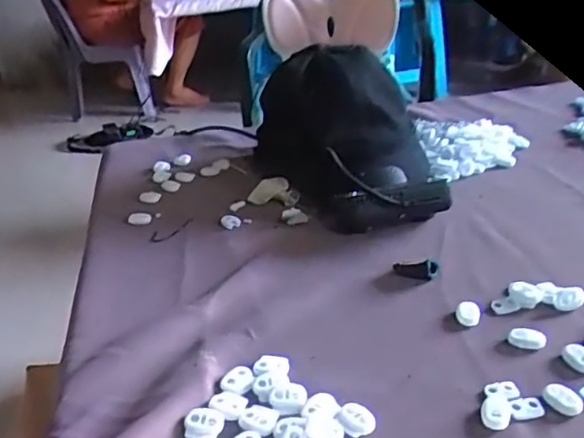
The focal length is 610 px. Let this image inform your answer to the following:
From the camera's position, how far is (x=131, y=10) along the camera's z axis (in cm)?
236.0

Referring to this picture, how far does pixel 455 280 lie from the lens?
18.21 inches

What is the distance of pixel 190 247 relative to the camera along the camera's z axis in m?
0.55

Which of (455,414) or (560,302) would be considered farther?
(560,302)

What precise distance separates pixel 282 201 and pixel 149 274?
0.504 feet

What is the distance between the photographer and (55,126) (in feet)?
8.18

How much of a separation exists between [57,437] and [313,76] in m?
0.43

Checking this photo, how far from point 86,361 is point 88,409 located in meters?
0.05

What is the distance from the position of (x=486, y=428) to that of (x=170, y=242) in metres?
0.33

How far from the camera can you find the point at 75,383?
15.20 inches

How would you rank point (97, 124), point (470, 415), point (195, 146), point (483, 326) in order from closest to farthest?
1. point (470, 415)
2. point (483, 326)
3. point (195, 146)
4. point (97, 124)

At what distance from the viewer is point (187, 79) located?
9.155 ft

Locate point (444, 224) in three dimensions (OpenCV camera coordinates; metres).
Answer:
(0.135, 0.005, 0.538)

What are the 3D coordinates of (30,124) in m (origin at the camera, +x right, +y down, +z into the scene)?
(-1.166, -0.422, 2.705)

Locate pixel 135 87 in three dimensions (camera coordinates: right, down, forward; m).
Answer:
(-0.654, -0.549, 2.544)

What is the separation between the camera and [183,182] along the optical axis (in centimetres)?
68.1

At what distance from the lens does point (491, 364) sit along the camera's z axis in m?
0.38

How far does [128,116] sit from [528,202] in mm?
2209

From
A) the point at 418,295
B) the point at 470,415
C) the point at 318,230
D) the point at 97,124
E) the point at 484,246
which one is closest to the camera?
the point at 470,415

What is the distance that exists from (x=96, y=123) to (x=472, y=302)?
2.31m

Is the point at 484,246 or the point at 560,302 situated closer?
the point at 560,302

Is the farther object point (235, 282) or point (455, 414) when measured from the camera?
point (235, 282)

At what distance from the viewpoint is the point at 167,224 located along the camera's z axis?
23.32 inches
